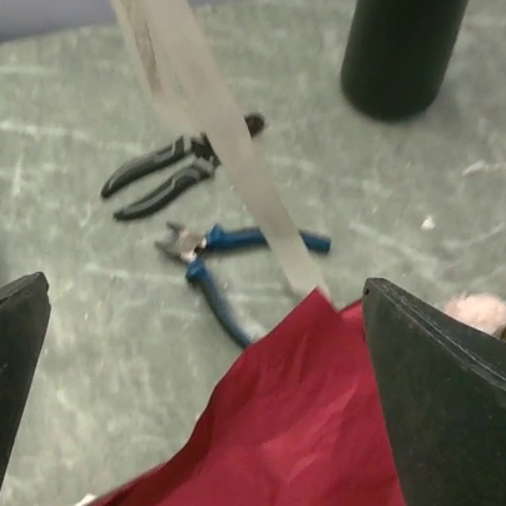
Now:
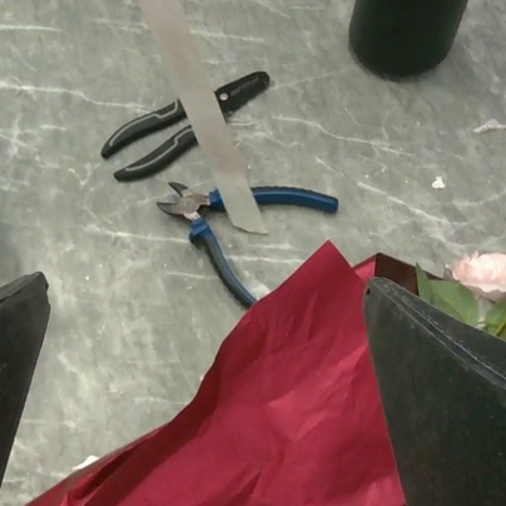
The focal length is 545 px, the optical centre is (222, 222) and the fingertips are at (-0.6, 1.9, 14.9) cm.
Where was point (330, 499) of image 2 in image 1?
out of view
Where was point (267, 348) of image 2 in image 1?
[259, 390]
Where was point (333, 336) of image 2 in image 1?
[322, 379]
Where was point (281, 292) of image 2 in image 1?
[271, 336]
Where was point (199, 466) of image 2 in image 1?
out of view
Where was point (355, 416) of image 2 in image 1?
[345, 457]
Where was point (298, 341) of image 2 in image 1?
[289, 384]
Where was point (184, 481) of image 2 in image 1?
out of view
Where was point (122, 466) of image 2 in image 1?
out of view
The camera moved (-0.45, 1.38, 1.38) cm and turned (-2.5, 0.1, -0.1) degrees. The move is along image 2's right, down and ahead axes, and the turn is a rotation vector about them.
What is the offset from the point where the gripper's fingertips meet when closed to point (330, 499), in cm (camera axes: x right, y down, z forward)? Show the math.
Match in image 1: out of view, so can't triangulate
Depth by eye ≈ 31.6 cm
Right of the camera = (x - centre x) × depth / focal length = (330 - 222) × 31.6 / 545 = 6.3 cm
Down from the camera = (y - centre y) × depth / focal length = (499 - 222) × 31.6 / 545 = 16.1 cm
Offset = (right, down, depth) - fingertips = (6.3, 16.1, 31.6) - (-0.6, 1.9, 14.9) = (6.9, 14.2, 16.7) cm
Between the fingers? no
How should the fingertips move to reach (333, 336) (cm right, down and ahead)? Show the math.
Match in image 1: (322, 379)
Lens distortion: small
Corrected for the turn = (322, 379) rotated by (2.5, -0.1, 0.1) degrees = (320, 354)
Disparity in y = 354 - 336 = 18 px
Pixels from centre = 354 - 222 = 132 px
Depth = (focal length × move down - pixels from centre × move ahead) / disparity = (545 × 1.38 - 132 × 1.38) / 18 = (752.1 - 182.16) / 18 = 569.94 / 18 = 31.7 cm
Right of the camera = (x - centre x) × depth / focal length = (333 - 222) × 31.7 / 545 = 6.5 cm
Down from the camera = (y - centre y) × depth / focal length = (336 - 222) × 31.7 / 545 = 6.6 cm
Offset = (right, down, depth) - fingertips = (6.5, 6.6, 31.7) - (-0.6, 1.9, 14.9) = (7.1, 4.7, 16.8) cm
Between the fingers? no
